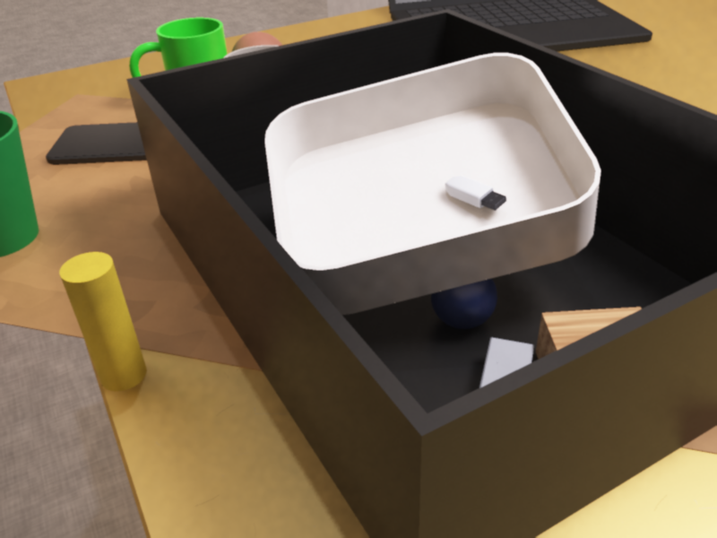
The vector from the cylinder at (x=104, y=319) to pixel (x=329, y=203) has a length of 17.7 cm.
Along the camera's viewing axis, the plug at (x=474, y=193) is 44.5 cm out.
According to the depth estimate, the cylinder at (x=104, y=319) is 38.5 cm from the camera.
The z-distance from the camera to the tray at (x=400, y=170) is 49.2 cm.
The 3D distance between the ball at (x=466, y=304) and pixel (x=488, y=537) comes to 15.4 cm.
